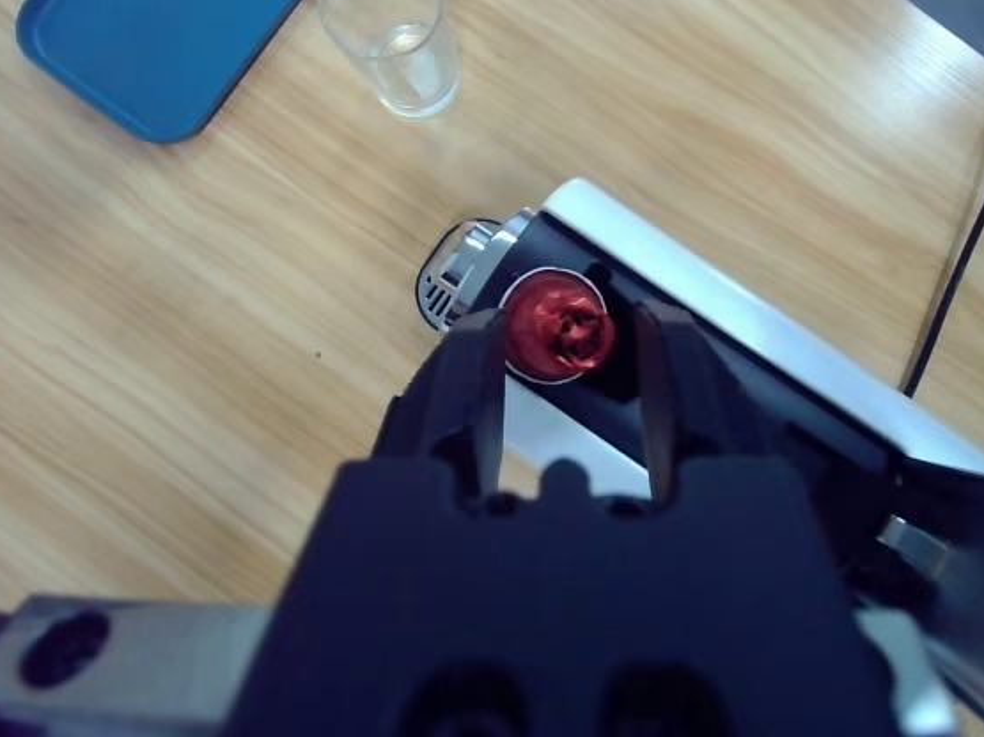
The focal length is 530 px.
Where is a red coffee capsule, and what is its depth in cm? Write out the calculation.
Pixel: (561, 328)
Opposite edges: (551, 267), (566, 381)
Size in the image = sqrt((566 - 551)**2 + (381 - 267)**2) = 115 px
True size ~ 3.0 cm
Distance from the camera = focal length * true size / size in the image = 530 * 3.0 / 115 = 13.8 cm
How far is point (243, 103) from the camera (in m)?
0.38
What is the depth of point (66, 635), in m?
0.05
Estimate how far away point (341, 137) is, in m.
0.38
